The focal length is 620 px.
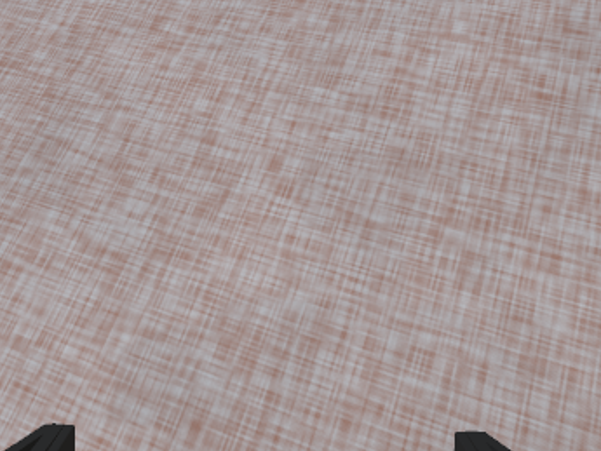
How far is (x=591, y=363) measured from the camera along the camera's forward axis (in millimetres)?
180

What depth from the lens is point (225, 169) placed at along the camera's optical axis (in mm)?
218

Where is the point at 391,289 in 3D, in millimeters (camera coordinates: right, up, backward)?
(28, -19, -195)

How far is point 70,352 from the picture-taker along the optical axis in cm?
19.8

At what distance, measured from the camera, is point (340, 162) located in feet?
0.70

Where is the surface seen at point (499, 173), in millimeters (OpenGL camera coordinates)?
(65, 18, -205)

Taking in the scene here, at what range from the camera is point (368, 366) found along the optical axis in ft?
0.61

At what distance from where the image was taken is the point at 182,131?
0.23 meters

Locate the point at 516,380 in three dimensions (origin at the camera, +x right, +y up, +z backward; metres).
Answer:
(0.060, -0.043, -0.181)

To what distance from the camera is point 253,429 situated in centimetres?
18.3

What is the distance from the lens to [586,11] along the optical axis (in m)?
0.23

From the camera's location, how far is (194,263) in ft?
0.67
